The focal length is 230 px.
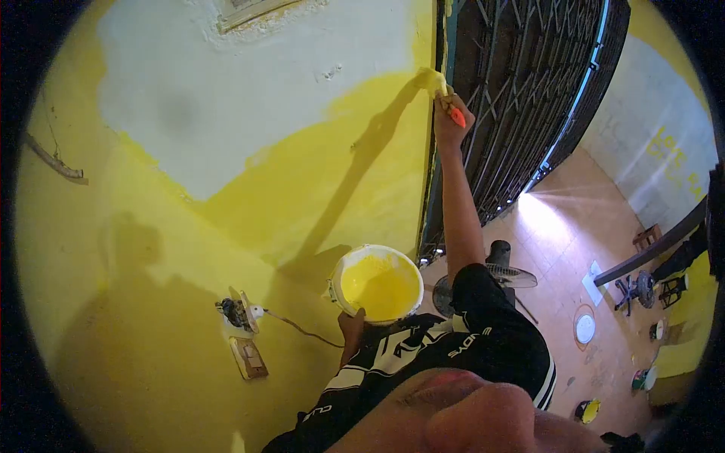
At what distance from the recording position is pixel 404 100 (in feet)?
1.570

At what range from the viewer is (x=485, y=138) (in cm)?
84.0

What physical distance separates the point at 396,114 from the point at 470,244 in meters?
0.335

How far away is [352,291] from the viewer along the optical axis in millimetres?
858

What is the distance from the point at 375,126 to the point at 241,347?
0.536 metres

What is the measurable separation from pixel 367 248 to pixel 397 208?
19.6cm

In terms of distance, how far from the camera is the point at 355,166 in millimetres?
583

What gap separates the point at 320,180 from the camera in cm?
56.2

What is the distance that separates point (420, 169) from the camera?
73.7 centimetres

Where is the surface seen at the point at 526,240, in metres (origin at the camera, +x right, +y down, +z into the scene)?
(1.509, 0.170, 1.882)

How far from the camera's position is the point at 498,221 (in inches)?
81.50

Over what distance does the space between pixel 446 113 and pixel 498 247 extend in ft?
2.527

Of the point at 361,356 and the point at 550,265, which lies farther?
the point at 550,265

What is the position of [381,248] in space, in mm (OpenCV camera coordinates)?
(36, 91, 812)

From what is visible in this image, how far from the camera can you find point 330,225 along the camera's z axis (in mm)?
739

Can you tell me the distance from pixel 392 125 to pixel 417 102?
84 millimetres

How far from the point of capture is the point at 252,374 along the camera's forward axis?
0.291m

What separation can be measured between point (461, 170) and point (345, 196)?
351 mm

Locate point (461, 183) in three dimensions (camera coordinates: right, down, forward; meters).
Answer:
(0.173, -0.075, 0.417)
